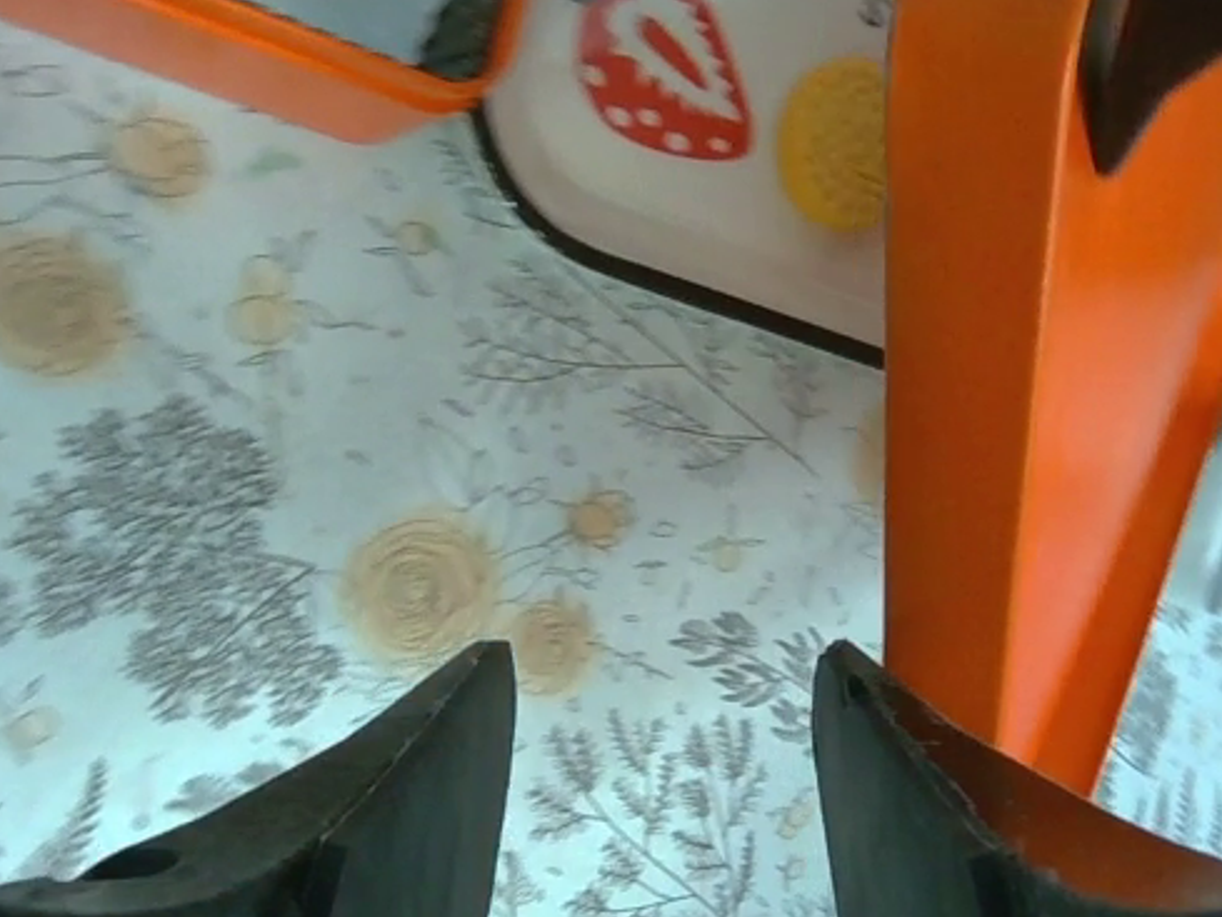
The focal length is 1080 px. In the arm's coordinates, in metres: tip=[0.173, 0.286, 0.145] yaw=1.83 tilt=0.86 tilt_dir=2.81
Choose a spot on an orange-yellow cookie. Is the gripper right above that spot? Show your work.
Orange-yellow cookie: pixel (830, 133)
Spot straight below the gripper: (356, 520)
Offset right in the image: about 0.146 m
Offset up in the image: about 0.103 m
Image right, in the arm's axes = (cos(yaw), sin(yaw)) = (cos(1.83), sin(1.83)) = (-0.256, 0.967)
Image up, in the arm's axes = (-sin(yaw), cos(yaw)) = (-0.967, -0.256)
Move = offset right * image right + offset up * image up = 0.146 * (-0.256, 0.967) + 0.103 * (-0.967, -0.256) = (-0.137, 0.115) m
New position = tip + move = (0.173, 0.286) + (-0.137, 0.115) = (0.036, 0.401) m
Length of the move = sqrt((-0.137)^2 + 0.115^2) = 0.179 m
Lined up (within 0.02 m)? 0.179 >= 0.02, so no
